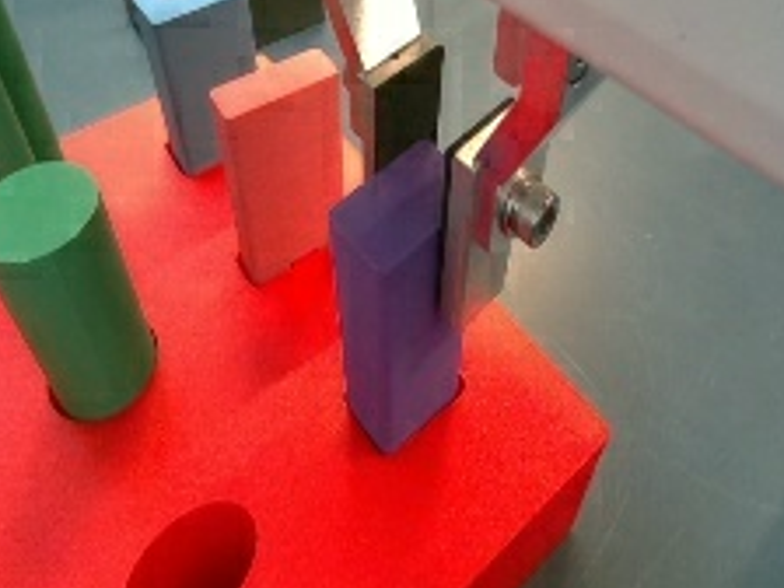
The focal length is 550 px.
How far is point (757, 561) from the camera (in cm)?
20.1
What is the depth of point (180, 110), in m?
0.207
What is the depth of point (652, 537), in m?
0.206
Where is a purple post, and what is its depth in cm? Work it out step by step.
Position in the image: (400, 355)
Edges: (342, 303), (436, 294)
Span in the image = √((436 − 342)² + (303 − 294)²) = 94 px
Actual span ≈ 2.4 cm
Distance from the camera = focal length × actual span ÷ span in the image = 550 × 2.4 ÷ 94 = 14.0 cm
